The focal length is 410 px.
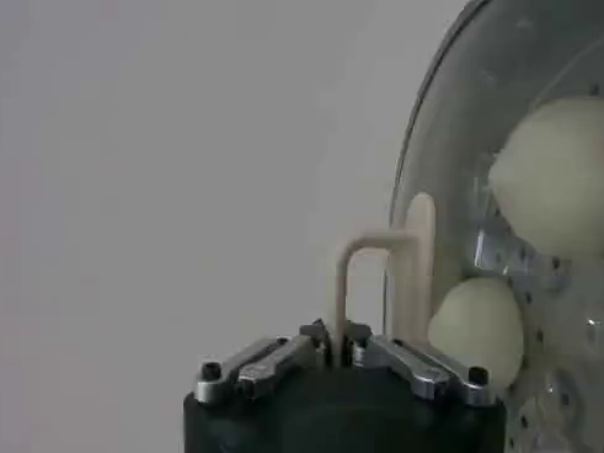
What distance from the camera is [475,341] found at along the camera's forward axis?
0.818 ft

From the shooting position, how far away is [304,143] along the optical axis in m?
0.494

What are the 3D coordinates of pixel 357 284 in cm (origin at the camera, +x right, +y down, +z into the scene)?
(7.1, 7.4, 51.6)

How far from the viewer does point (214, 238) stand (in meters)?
0.495

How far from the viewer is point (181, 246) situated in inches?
19.37

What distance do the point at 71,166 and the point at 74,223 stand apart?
0.066m

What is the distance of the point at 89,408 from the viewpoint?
0.494 meters

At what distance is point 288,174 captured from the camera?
0.496 metres

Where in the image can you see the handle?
(385, 266)

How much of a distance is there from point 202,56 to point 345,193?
0.234 m

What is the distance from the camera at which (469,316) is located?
0.834ft

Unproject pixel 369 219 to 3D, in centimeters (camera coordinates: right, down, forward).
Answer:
(8.5, -0.8, 50.6)

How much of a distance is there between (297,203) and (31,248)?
31.5cm

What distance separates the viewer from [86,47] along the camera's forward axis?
18.40 inches

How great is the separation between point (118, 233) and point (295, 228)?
0.210 meters
